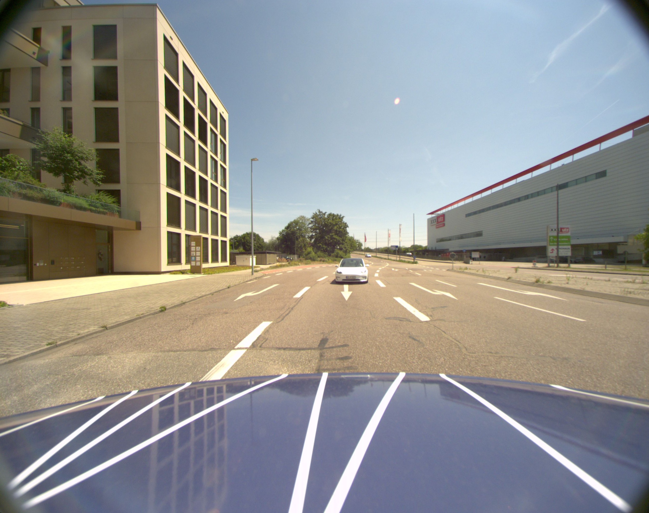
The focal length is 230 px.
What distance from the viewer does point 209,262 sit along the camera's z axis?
27955 mm

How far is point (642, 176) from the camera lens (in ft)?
157

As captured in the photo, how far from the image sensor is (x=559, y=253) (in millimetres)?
31631

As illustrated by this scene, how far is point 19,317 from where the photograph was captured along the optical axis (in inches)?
260

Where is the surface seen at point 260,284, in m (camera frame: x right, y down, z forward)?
(-4.07, 1.61, 14.17)

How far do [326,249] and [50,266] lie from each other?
48.2 m

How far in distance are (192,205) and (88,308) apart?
19563 millimetres

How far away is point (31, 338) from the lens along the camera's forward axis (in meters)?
5.11

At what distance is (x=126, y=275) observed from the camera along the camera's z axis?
19.6 m

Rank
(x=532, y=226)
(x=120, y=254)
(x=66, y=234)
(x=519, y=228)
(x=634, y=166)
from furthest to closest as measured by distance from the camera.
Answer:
(x=519, y=228) → (x=532, y=226) → (x=634, y=166) → (x=120, y=254) → (x=66, y=234)

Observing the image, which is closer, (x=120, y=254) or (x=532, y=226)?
(x=120, y=254)

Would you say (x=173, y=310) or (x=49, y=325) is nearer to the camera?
(x=49, y=325)

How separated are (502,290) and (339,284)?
311 inches

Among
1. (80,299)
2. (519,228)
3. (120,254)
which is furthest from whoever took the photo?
(519,228)

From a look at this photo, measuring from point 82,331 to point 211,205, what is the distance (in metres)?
25.8

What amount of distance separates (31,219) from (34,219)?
0.15m

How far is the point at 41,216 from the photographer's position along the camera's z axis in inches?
502

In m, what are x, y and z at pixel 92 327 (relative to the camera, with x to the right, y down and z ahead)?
(-6.06, 1.77, 5.91)

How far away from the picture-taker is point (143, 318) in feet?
22.2

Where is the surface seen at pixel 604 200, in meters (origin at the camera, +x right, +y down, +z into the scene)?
(66.92, -14.00, 54.72)

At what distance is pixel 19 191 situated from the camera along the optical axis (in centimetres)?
1276

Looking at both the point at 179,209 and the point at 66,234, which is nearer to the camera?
the point at 66,234

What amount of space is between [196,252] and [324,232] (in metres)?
48.0
